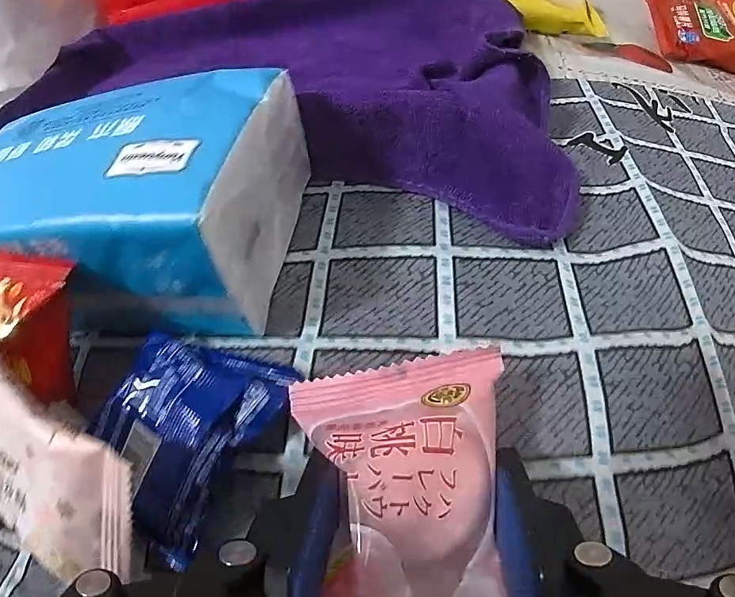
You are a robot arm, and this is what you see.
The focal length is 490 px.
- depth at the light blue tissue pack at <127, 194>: 5 inches
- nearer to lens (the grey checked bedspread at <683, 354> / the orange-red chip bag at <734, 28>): the grey checked bedspread
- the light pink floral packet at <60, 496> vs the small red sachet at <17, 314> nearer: the light pink floral packet
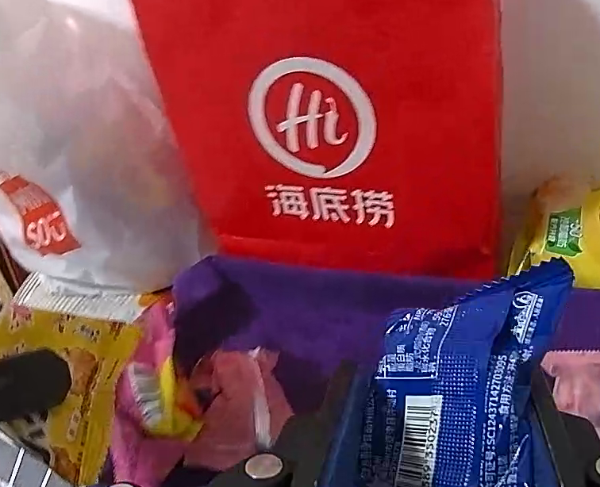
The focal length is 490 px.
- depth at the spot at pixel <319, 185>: 13 inches
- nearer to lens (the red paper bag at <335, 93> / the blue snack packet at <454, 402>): the blue snack packet
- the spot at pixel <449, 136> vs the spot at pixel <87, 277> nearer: the spot at pixel <449, 136>
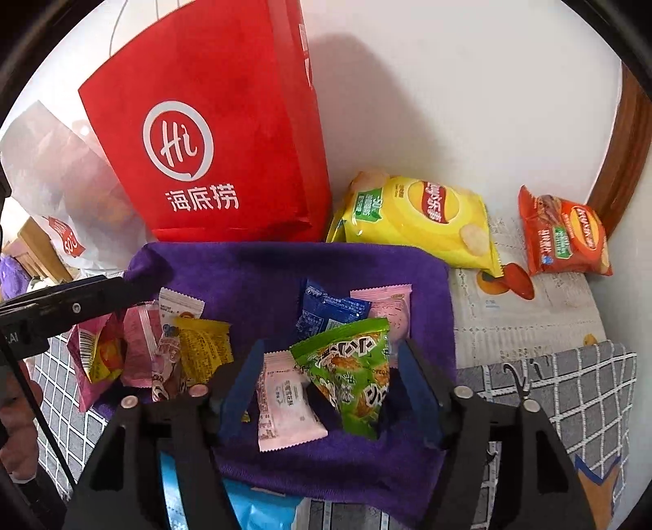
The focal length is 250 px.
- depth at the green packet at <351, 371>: 6 inches
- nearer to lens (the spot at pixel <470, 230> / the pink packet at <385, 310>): the pink packet at <385, 310>
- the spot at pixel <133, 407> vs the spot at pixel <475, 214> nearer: the spot at pixel <133, 407>
